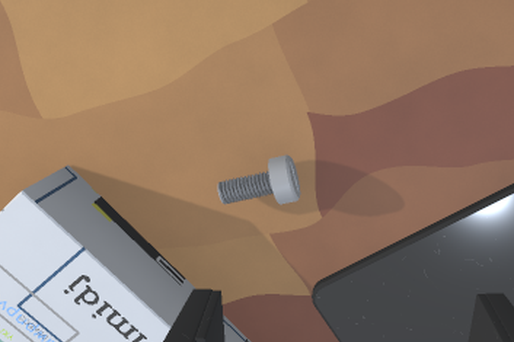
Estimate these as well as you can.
The lateral move that lines the hand up with the spot at pixel 25,262 is 5.7 inches left.
For the fingers to line up with the bolt, the hand should shift 1.4 inches left.
From the end effector fingertips to the box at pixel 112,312 it is 5.9 inches.
The lateral correction needed for the phone is to the right.
The distance from the camera to the bolt is 9.4 inches.
